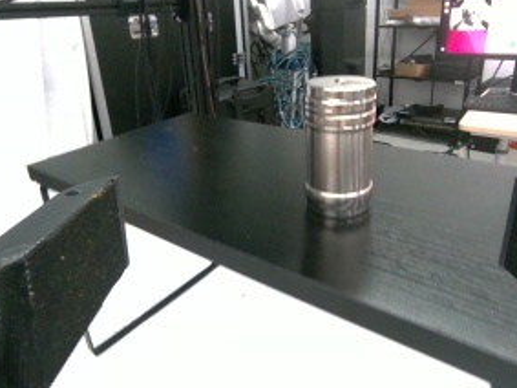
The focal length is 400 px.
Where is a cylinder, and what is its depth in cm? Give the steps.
Pixel: (342, 94)
Edge pixels: (305, 146), (371, 146)
Apparent size = 371 - 305 = 66 px
Physical size: about 3.8 cm
Depth = focal length * physical size / apparent size = 400 * 3.8 / 66 = 23.0 cm
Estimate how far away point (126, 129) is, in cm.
201.9
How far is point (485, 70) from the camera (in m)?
2.82
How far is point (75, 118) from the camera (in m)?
1.75
